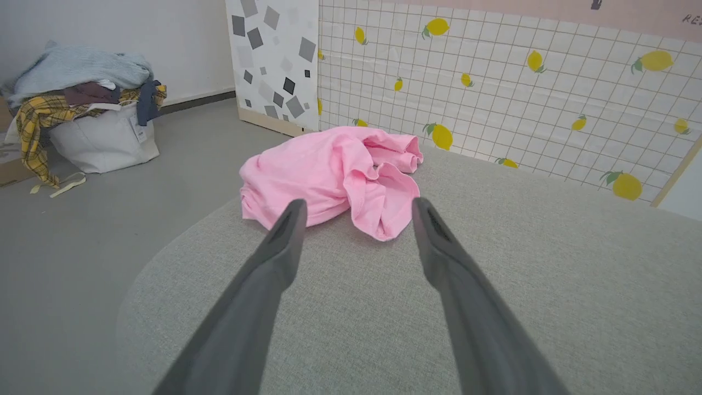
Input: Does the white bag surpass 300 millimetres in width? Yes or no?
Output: No.
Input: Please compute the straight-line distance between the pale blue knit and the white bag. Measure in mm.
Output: 277 millimetres.
